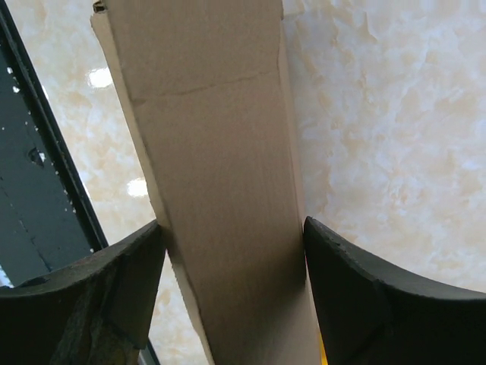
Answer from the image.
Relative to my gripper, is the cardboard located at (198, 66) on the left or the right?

left

